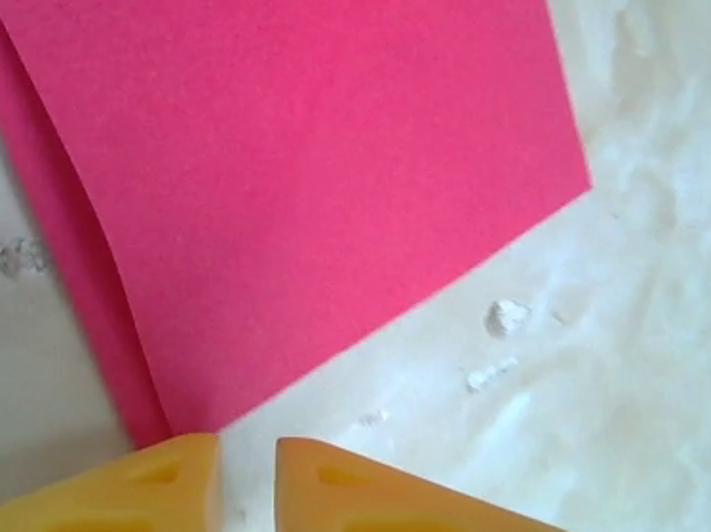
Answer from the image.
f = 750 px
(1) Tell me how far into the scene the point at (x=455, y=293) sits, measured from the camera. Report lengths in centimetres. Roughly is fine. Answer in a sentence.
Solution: The estimated depth of the point at (x=455, y=293) from the camera is 13 centimetres.
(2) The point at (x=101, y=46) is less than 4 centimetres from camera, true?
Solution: Nope.
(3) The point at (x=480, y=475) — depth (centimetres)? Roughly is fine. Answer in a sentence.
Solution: The z-distance from the camera to the point at (x=480, y=475) is 14 centimetres.
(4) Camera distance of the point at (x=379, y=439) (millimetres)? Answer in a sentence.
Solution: Relative to the camera, the point at (x=379, y=439) sits at a depth of 122 millimetres.
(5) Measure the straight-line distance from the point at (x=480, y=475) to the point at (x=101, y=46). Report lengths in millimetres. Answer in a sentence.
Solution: The real-world distance between the point at (x=480, y=475) and the point at (x=101, y=46) is approximately 96 millimetres.
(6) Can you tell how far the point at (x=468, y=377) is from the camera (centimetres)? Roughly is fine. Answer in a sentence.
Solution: The point at (x=468, y=377) appears at a camera distance of 13 centimetres.
